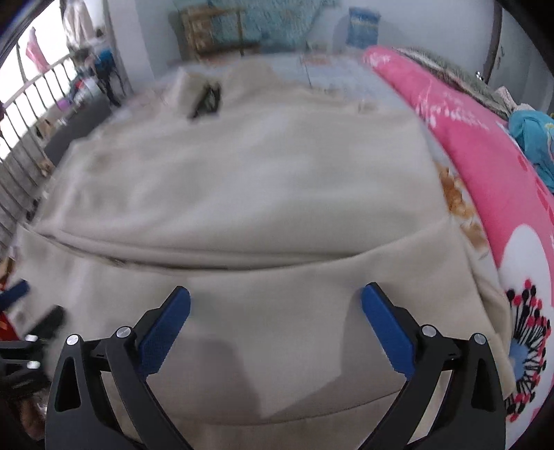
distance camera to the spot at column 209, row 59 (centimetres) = 95.1
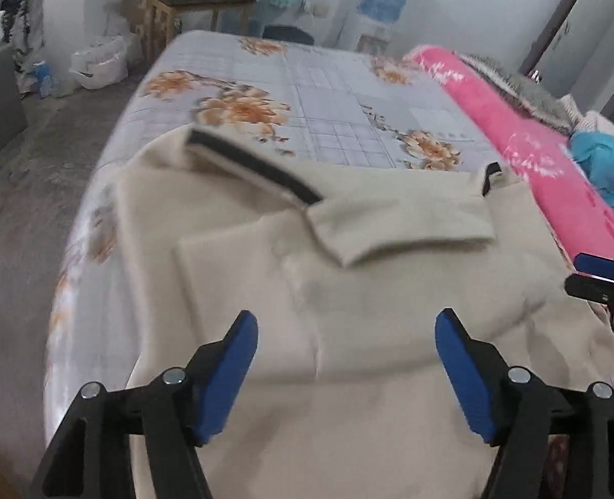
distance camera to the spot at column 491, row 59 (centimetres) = 68.5
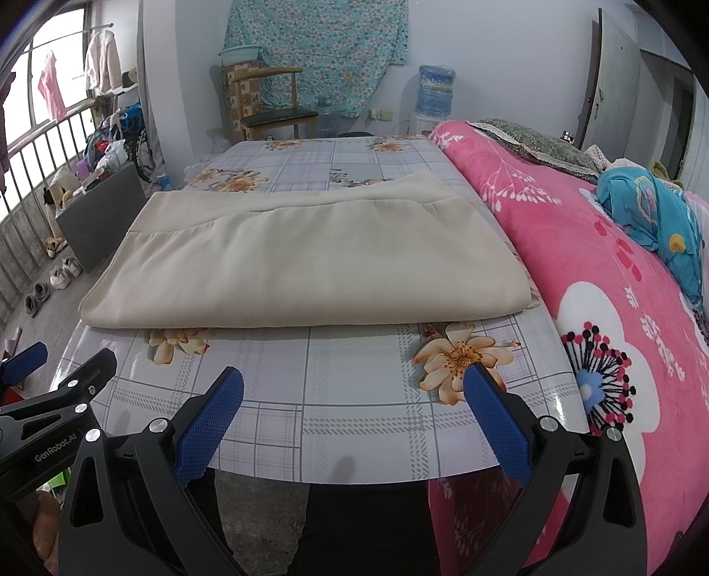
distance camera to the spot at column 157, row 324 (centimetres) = 21.9
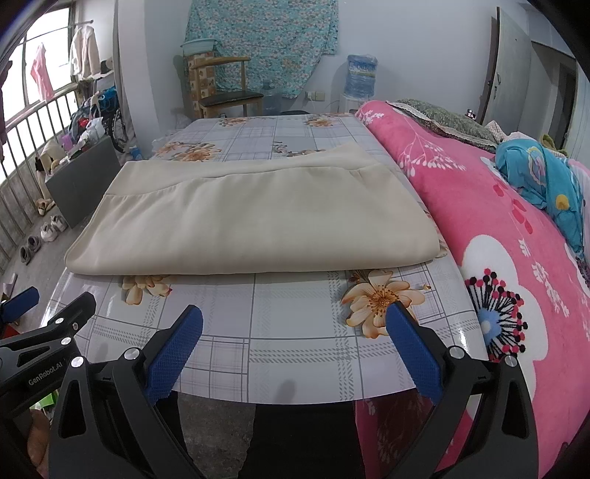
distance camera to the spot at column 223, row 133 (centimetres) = 56.4
